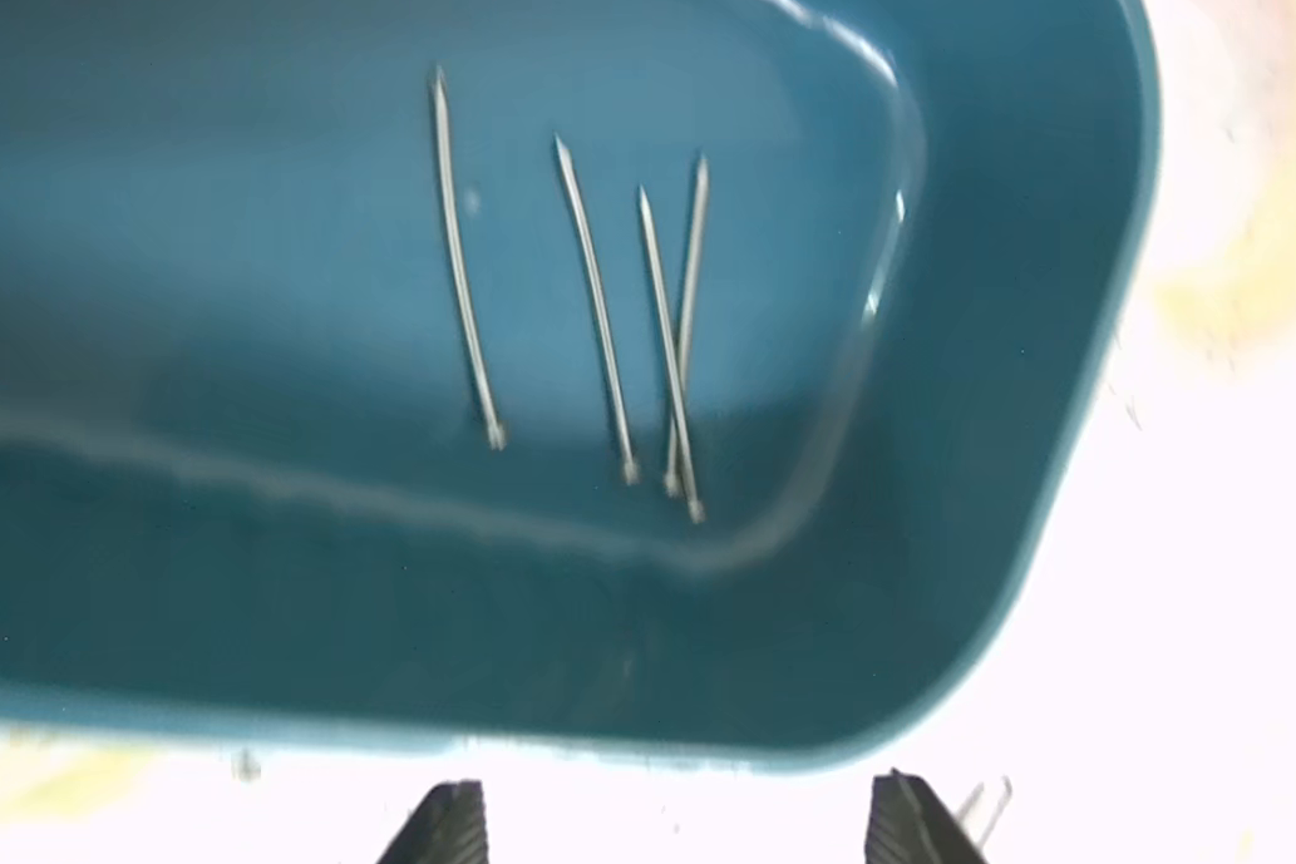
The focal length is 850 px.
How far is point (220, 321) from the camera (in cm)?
16.6
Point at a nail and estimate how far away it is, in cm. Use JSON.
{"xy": [630, 472], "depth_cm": 20.5}
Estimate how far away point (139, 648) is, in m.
0.12
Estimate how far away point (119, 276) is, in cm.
15.8
